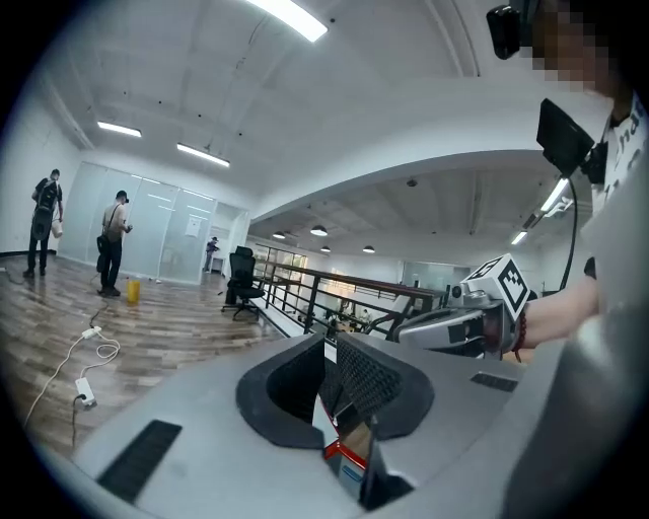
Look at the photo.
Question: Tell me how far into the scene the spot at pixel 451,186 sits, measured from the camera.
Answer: 2.91 m.

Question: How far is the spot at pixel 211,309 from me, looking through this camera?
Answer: 2.17 m.

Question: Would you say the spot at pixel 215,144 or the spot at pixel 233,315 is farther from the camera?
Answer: The spot at pixel 215,144.

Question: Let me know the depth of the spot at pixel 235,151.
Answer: 3.15 m.

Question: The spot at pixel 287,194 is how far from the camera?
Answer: 2.95 m.

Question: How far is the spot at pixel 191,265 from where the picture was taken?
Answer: 3.23 m.

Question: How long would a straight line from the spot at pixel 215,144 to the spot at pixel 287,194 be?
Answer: 2.52 m.

